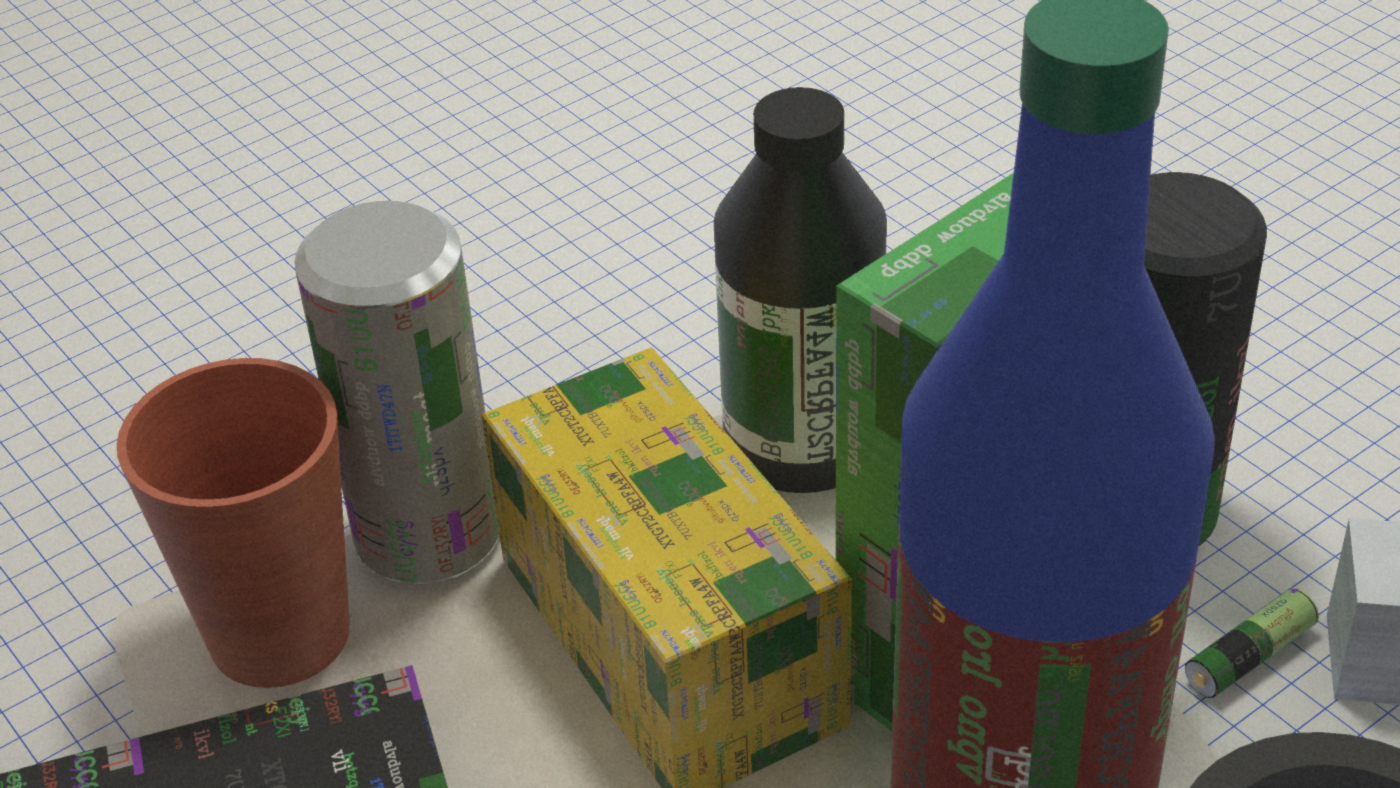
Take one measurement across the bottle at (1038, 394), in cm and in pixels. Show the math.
Real size ~ 6.9 cm
Edge pixels: (912, 390), (1202, 400)
Size in pixels = sqrt((1202 - 912)**2 + (400 - 390)**2) = 290 px
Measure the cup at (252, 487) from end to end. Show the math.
Real size ~ 11.0 cm
Edge pixels: (195, 367), (334, 659)
Size in pixels = sqrt((334 - 195)**2 + (659 - 367)**2) = 323 px
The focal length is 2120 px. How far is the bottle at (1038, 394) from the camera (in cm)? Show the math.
Depth = focal length * real size / size in pixels = 2120 * 6.9 / 290 = 50.4 cm
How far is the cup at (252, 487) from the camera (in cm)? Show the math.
Depth = focal length * real size / size in pixels = 2120 * 11.0 / 323 = 72.2 cm
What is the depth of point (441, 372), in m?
0.686
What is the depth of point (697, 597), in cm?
64.0
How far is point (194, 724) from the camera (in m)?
0.684
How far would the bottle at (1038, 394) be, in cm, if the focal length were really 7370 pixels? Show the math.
Depth = focal length * real size / size in pixels = 7370 * 6.9 / 290 = 175.4 cm
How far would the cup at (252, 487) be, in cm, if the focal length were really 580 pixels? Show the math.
Depth = focal length * real size / size in pixels = 580 * 11.0 / 323 = 19.8 cm
